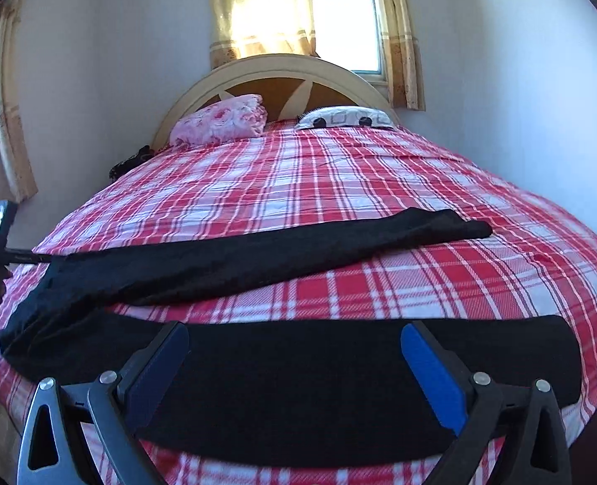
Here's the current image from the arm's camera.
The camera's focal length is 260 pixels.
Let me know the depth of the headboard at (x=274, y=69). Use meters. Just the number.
1.478
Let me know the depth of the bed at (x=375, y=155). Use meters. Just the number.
0.796
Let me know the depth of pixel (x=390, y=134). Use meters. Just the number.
1.195
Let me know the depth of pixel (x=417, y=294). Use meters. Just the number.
0.249
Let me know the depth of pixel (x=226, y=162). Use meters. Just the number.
0.827
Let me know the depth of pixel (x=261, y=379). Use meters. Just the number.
0.195
